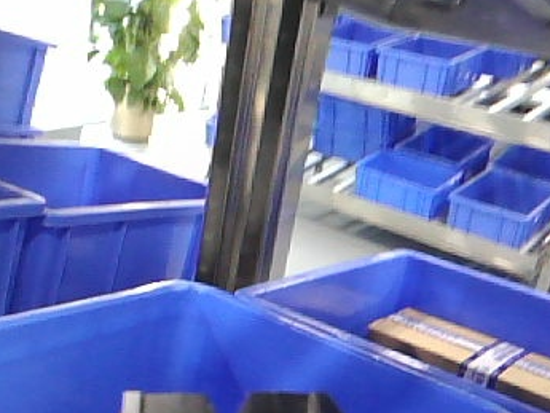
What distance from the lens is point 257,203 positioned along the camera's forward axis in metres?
1.018

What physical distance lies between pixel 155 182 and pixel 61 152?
0.160m

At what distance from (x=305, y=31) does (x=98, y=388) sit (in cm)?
51.1

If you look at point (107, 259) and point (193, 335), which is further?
point (107, 259)

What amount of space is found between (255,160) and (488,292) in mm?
357

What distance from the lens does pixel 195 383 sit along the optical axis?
73.8 centimetres

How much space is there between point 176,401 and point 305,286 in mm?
761

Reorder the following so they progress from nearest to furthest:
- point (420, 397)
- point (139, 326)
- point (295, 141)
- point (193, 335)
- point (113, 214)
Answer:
point (420, 397)
point (139, 326)
point (193, 335)
point (113, 214)
point (295, 141)

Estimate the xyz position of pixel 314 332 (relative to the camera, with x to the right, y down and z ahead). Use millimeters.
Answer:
(34, 108, 681)

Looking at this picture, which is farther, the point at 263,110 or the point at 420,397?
the point at 263,110

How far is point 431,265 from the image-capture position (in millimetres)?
1094

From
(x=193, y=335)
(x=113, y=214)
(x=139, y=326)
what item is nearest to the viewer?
(x=139, y=326)

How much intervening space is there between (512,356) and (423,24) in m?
0.420

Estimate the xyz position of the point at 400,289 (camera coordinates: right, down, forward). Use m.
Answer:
(0.174, 0.115, 1.108)

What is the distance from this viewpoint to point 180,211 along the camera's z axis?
3.420 feet

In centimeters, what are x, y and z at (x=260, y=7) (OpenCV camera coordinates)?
(-1.8, -23.8, 95.4)

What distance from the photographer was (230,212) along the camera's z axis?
1.026 metres

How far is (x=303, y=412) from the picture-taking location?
10.9cm

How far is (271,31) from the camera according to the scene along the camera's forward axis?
0.949 m

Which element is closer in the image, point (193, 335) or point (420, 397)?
point (420, 397)

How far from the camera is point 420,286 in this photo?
3.618 feet

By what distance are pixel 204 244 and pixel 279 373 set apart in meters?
0.374

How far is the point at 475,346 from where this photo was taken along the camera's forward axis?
100.7cm
